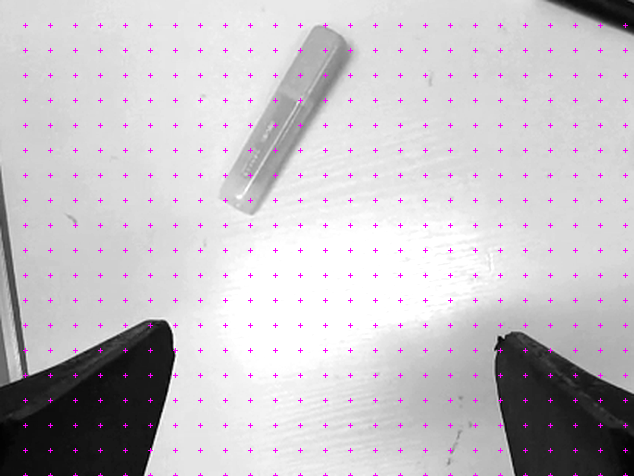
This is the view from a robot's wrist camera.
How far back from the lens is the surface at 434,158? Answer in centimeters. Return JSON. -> {"value_cm": 34.3}
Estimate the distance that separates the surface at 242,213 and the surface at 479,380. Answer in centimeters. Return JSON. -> {"value_cm": 17.1}
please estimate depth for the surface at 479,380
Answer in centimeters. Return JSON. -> {"value_cm": 32.4}
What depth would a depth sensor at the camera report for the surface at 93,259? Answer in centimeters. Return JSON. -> {"value_cm": 39.1}
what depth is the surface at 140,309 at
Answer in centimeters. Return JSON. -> {"value_cm": 37.9}
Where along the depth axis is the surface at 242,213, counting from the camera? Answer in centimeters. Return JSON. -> {"value_cm": 36.9}
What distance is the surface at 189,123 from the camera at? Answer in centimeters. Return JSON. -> {"value_cm": 38.4}
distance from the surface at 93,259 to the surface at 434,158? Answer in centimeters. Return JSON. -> {"value_cm": 22.4}
